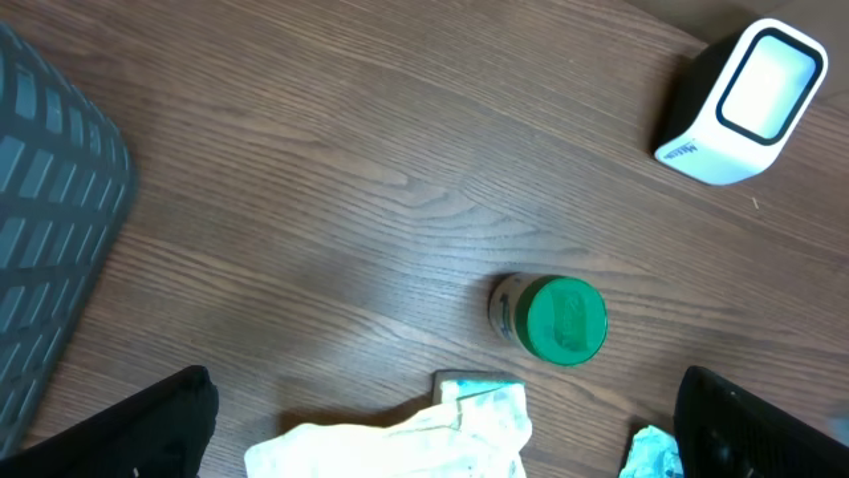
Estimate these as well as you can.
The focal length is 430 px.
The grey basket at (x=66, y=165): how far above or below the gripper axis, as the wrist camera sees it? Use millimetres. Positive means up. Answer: 9
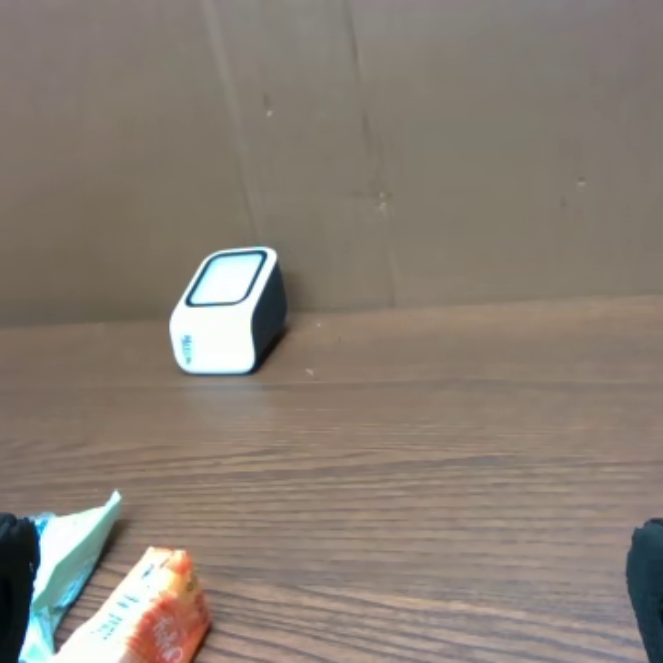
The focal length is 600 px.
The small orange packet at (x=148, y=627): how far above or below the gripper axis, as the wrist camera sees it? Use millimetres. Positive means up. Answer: -161
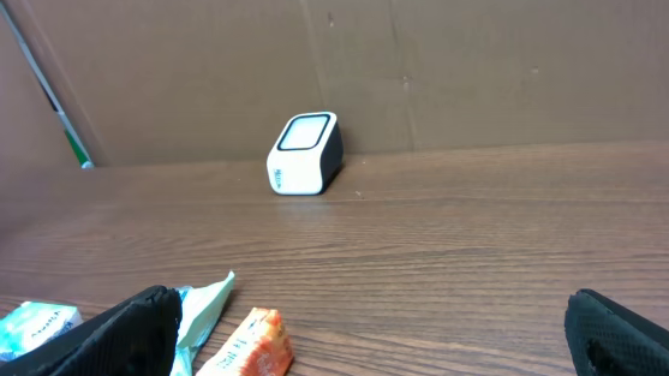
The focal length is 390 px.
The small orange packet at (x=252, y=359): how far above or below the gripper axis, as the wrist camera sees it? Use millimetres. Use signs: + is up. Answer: -161
